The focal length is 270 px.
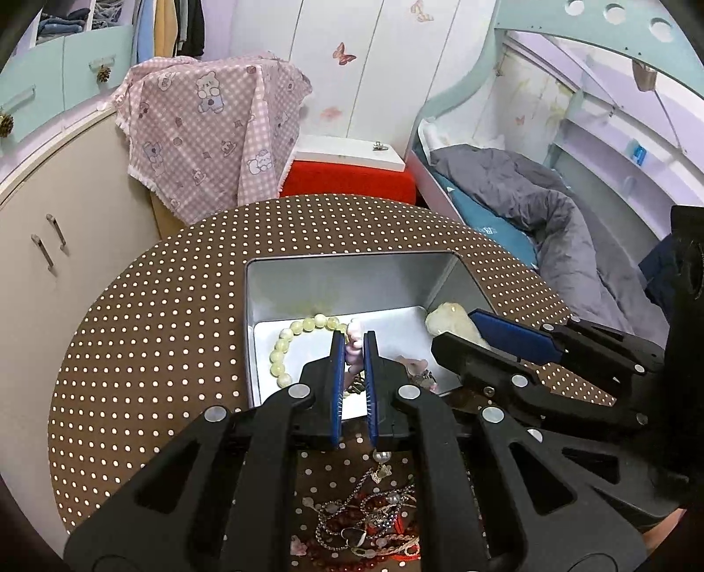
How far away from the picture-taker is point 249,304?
0.135 meters

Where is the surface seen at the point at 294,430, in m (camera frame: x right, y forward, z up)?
(-0.017, 0.066, -0.044)

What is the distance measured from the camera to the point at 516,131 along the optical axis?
1415 mm

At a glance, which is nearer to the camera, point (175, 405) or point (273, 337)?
point (175, 405)

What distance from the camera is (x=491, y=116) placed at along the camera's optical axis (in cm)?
135.2

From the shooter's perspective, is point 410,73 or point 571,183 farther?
point 571,183

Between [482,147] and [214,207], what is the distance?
1.561 m

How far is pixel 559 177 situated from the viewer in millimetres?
1222

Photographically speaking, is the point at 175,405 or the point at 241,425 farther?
the point at 175,405

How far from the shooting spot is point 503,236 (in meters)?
0.922

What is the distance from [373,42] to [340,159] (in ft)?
2.275

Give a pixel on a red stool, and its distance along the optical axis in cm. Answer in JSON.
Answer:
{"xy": [347, 182], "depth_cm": 126.0}

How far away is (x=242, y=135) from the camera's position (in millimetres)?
671

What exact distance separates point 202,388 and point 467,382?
0.154 metres

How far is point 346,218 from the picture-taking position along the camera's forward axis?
30.1 centimetres

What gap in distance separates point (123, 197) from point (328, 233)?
2.680 ft

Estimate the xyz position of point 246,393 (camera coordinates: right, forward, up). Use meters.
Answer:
(-0.068, 0.152, -0.077)

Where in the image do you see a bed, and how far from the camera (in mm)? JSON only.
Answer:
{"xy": [528, 211], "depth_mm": 939}

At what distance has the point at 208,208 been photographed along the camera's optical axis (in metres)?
0.805

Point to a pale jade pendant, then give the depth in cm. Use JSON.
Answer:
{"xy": [446, 317], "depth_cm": 13.5}

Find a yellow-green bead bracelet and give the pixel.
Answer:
(283,348)

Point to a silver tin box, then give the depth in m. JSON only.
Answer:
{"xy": [352, 273], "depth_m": 0.170}
